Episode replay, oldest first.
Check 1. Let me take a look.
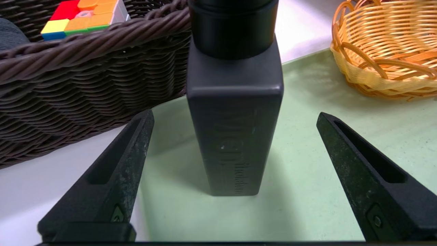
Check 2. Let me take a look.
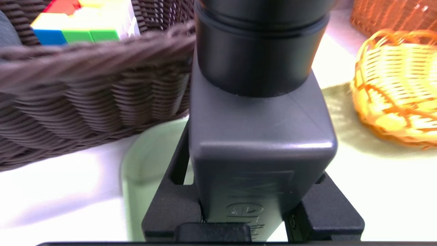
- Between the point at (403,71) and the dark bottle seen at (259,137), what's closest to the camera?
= dark bottle seen at (259,137)
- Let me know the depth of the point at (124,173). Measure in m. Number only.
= 0.147
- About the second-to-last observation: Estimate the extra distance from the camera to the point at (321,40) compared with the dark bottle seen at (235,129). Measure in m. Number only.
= 0.174
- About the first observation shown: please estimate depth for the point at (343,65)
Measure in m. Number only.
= 0.184
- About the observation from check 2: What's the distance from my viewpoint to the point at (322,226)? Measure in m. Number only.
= 0.067
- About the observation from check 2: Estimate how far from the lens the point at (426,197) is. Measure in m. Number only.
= 0.157
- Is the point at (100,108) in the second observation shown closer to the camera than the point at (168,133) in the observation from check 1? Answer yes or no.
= yes
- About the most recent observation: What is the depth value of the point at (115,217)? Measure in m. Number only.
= 0.142
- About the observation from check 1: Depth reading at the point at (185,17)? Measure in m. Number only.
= 0.114
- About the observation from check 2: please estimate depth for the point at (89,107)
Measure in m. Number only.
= 0.117
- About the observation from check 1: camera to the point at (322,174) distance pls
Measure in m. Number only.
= 0.157
